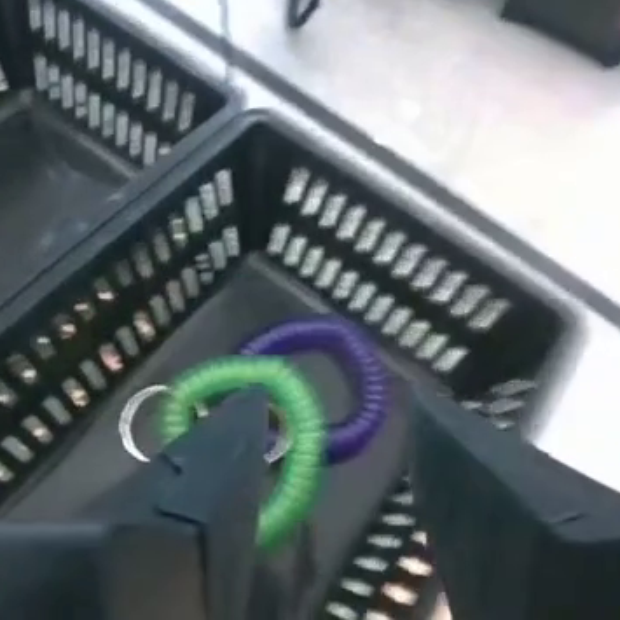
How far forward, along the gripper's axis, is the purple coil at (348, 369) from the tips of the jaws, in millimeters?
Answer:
About 72 millimeters, forward only.
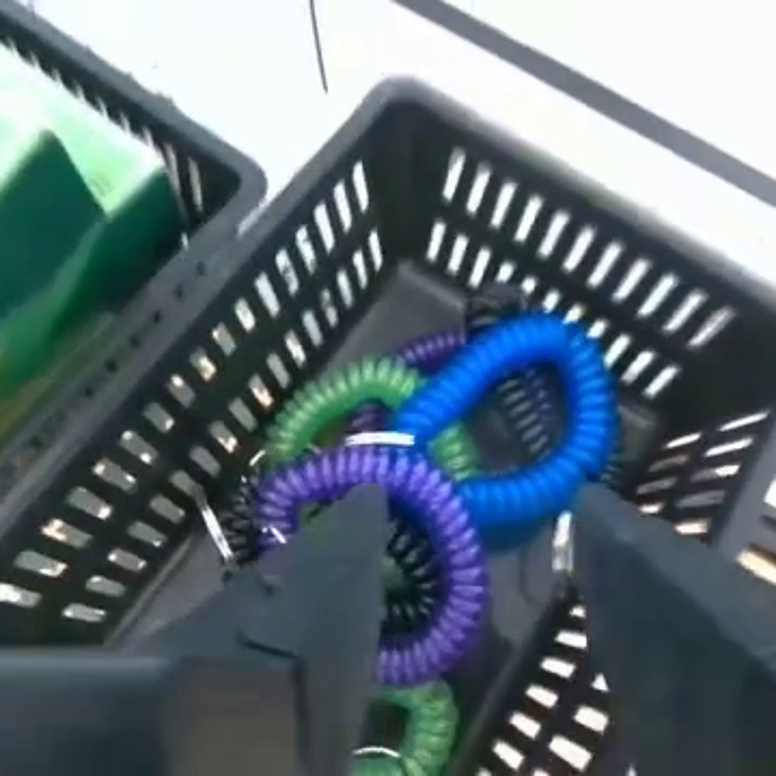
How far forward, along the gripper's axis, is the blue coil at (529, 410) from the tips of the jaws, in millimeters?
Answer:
About 56 millimeters, forward only.
